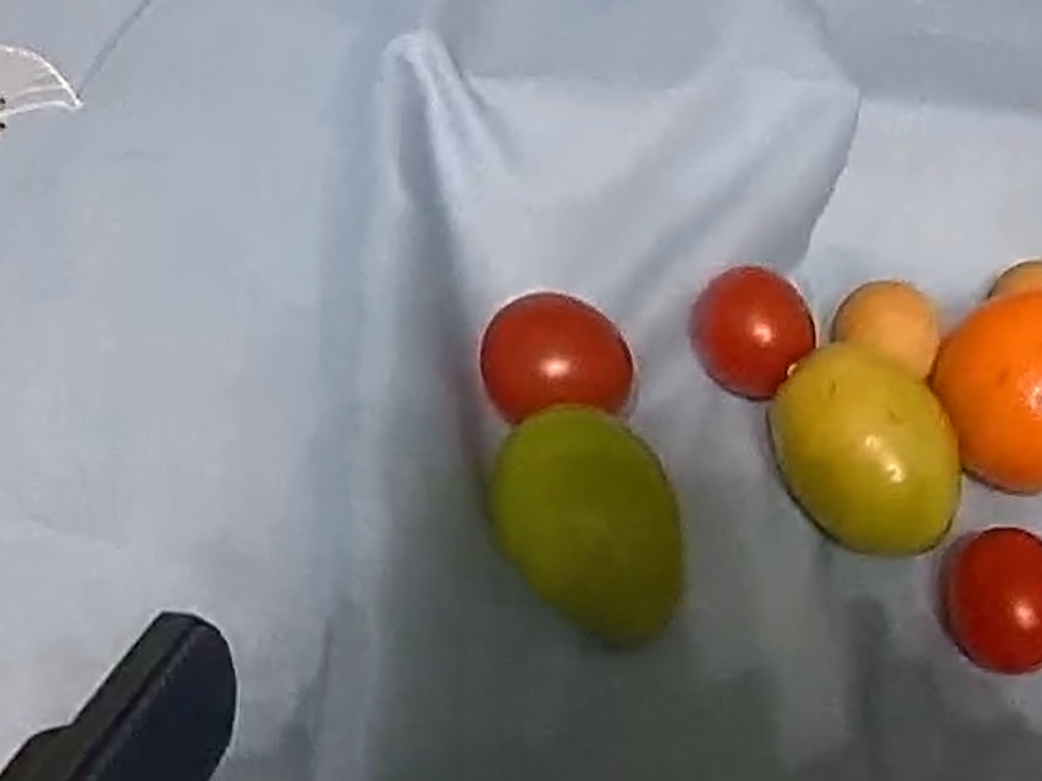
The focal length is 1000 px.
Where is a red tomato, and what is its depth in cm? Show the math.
Position in the image: (555, 354)
Edge pixels: (479, 363), (629, 349)
Size in the image = √((629 − 479)² + (363 − 349)²) = 151 px
True size ≈ 3.0 cm
Distance = focal length × true size / size in the image = 1000 × 3.0 / 151 = 19.9 cm
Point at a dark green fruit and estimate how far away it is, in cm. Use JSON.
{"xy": [586, 522], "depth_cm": 16.7}
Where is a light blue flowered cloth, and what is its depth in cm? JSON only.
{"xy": [494, 10], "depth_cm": 27.2}
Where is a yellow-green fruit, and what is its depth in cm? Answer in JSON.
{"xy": [864, 447], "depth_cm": 18.6}
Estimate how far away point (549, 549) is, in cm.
16.7
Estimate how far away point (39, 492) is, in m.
0.177
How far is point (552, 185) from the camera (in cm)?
23.2
